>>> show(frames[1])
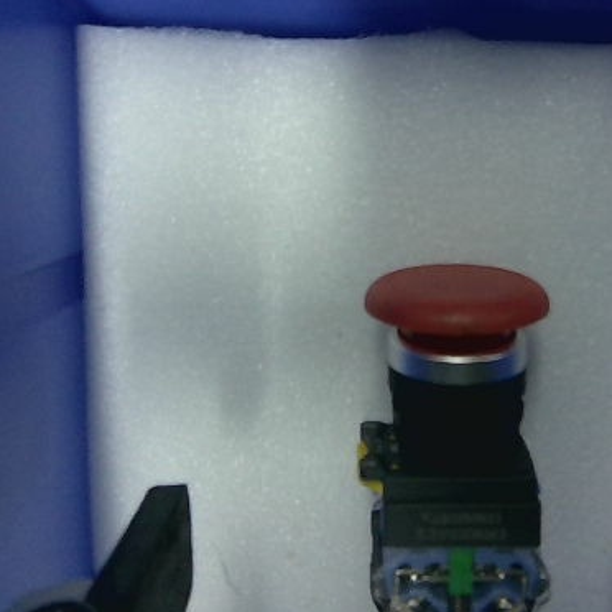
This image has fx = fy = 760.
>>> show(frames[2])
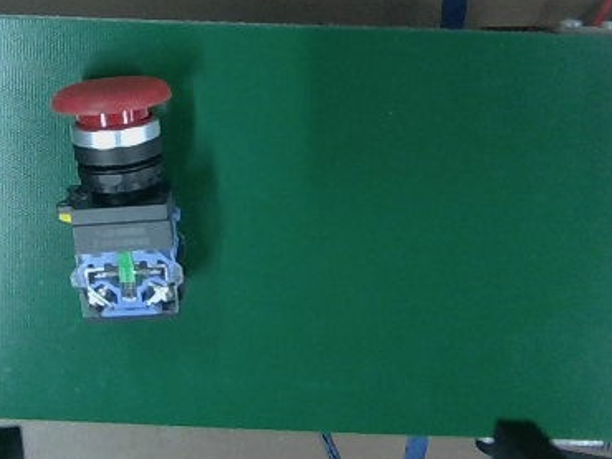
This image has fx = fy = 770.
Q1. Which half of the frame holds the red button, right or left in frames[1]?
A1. right

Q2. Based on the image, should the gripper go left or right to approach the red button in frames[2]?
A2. left

